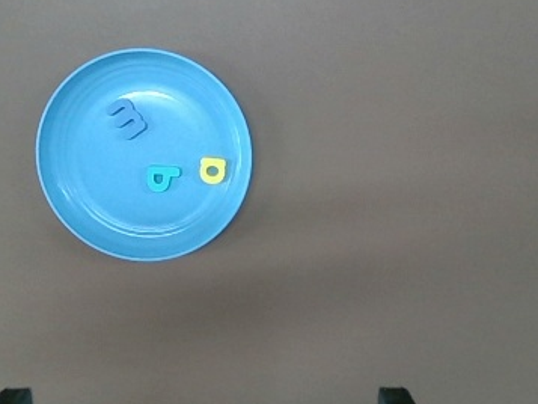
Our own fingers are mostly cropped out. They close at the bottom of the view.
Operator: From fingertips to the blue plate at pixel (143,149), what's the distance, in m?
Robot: roughly 0.409 m
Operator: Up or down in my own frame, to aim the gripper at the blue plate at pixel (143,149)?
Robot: up
